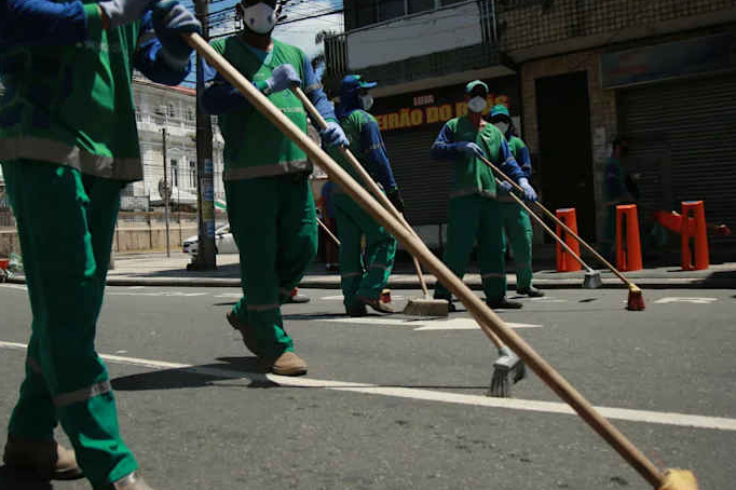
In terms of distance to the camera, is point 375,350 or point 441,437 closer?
point 441,437

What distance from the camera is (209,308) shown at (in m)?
8.91

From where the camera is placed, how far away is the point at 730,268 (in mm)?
11911

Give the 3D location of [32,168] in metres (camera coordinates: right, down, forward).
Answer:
(-0.99, -0.23, 2.35)

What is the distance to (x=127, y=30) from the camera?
8.77 ft

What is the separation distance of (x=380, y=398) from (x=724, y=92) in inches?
534

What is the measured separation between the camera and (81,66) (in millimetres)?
2445

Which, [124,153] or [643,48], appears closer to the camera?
[124,153]

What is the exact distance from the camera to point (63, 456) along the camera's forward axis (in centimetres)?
272

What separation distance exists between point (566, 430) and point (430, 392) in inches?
34.0

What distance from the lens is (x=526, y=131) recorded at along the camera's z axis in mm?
17302

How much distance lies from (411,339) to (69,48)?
3.61 meters

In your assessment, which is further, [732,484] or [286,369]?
[286,369]

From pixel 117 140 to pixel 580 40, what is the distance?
14555 mm

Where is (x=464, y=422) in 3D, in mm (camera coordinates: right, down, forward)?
(382, 707, 3256)

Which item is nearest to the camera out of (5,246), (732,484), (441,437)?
(732,484)

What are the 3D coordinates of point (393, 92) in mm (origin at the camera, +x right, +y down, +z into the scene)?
(592, -3617, 19258)

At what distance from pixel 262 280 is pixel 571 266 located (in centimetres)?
927

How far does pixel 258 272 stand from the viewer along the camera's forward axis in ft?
14.5

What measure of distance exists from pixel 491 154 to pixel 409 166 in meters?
11.9

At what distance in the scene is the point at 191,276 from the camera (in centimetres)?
1595

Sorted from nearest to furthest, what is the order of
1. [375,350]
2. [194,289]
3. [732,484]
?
[732,484]
[375,350]
[194,289]

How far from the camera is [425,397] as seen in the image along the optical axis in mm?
3714
